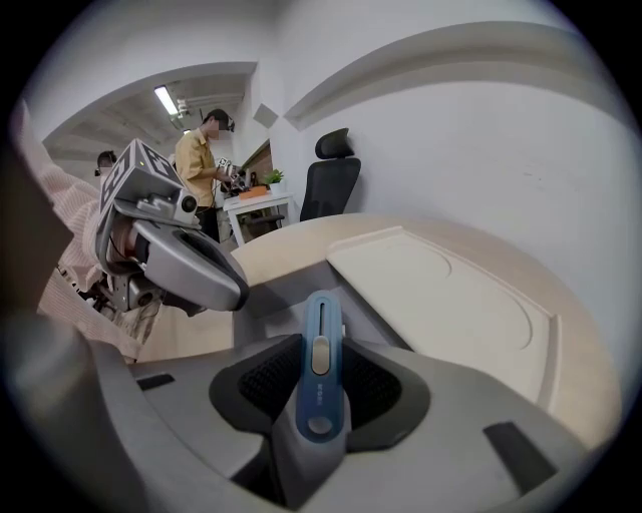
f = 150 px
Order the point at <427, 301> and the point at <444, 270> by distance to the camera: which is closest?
the point at <427, 301>
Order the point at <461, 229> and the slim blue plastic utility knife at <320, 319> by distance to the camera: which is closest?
the slim blue plastic utility knife at <320, 319>
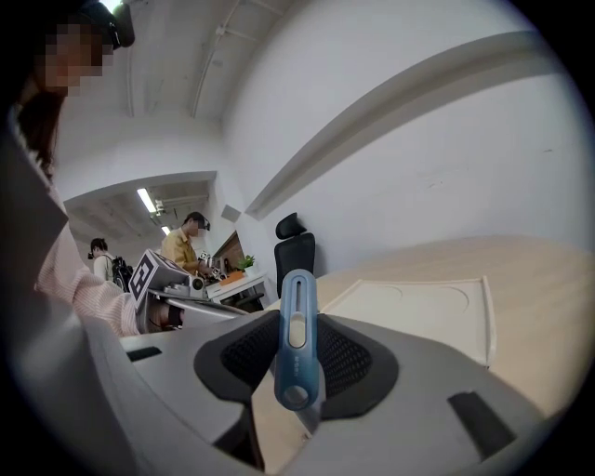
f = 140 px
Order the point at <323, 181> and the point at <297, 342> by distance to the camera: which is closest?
the point at <297, 342>
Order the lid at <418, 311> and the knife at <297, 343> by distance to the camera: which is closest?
the knife
